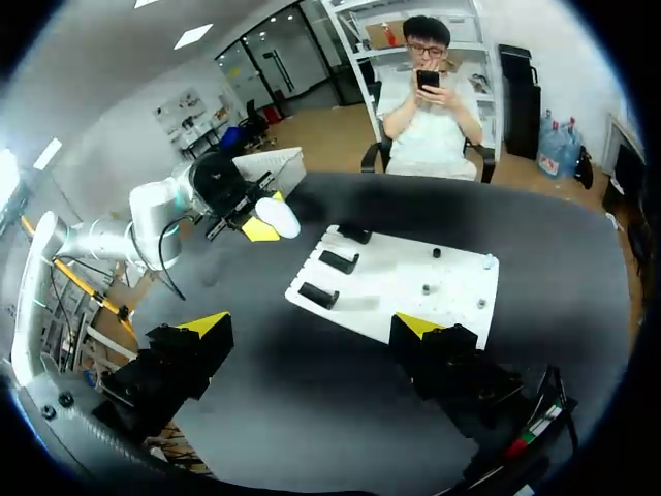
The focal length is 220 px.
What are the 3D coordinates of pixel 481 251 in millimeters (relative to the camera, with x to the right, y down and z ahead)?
(243, 16, 260)

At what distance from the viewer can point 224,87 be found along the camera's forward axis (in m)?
3.505

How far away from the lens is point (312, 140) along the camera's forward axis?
273.8cm

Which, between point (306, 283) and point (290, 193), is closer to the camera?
point (306, 283)

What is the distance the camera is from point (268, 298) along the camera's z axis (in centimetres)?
35.7

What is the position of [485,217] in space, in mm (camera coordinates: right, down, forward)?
(284, -40, 290)

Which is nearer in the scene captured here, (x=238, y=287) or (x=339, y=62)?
(x=238, y=287)

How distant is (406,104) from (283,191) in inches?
25.34

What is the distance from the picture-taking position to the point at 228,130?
328.1cm

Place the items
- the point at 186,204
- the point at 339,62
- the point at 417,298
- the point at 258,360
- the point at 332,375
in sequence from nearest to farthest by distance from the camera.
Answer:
the point at 332,375 → the point at 417,298 → the point at 258,360 → the point at 186,204 → the point at 339,62

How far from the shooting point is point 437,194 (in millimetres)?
365

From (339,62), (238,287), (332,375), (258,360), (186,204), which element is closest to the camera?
(332,375)

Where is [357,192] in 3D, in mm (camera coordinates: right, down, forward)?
(83, -103, 453)

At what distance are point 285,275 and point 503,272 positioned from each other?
0.352m

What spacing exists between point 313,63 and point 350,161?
8.945ft

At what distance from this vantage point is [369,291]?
0.959 feet

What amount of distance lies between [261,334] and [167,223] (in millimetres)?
262

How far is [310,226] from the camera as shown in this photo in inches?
17.17

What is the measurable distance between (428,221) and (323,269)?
0.192m

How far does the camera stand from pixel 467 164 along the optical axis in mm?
678

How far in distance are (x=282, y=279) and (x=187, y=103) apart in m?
4.539

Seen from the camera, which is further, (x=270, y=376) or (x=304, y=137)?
(x=304, y=137)

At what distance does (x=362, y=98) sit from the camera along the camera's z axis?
321.4 centimetres
